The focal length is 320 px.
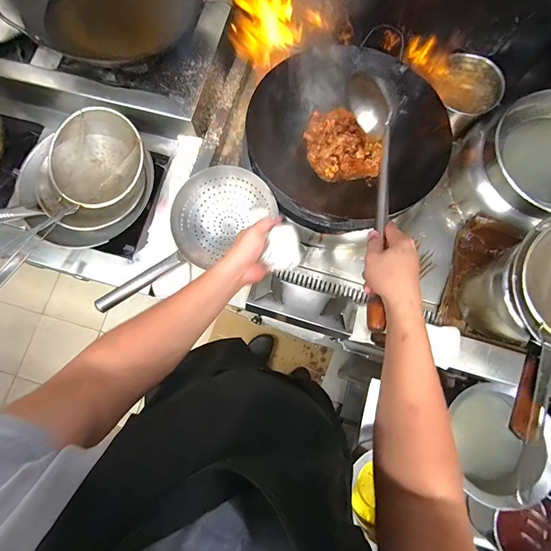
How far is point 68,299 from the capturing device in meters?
1.492

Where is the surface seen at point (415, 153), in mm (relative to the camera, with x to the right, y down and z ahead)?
(295, -257, 678)

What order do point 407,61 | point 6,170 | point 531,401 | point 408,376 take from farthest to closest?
point 6,170 → point 407,61 → point 531,401 → point 408,376

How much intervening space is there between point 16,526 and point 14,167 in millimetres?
1012

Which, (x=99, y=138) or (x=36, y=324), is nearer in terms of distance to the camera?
(x=99, y=138)

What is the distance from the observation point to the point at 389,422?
38.9 centimetres

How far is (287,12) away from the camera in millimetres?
652

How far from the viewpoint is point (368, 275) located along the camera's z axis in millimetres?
442

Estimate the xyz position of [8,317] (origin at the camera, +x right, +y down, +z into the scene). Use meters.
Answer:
(-1.206, 0.189, 1.457)

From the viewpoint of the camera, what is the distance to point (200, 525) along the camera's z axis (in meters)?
0.219

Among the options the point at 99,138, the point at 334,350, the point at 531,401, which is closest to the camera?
the point at 531,401

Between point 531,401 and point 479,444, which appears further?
point 479,444

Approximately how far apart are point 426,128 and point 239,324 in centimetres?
102.0

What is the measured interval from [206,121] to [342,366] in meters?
1.055

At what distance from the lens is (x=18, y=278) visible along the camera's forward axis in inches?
56.52

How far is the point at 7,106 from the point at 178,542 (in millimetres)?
1120

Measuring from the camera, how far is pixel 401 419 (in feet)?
1.260

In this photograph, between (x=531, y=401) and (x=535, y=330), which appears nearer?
(x=531, y=401)

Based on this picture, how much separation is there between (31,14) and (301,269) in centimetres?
83.9

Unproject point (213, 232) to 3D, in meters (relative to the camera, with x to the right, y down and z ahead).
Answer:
(-0.154, -0.107, 0.803)

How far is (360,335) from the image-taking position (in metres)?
0.722

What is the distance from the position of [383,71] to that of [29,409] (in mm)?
903

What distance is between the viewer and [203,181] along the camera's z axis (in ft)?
2.513
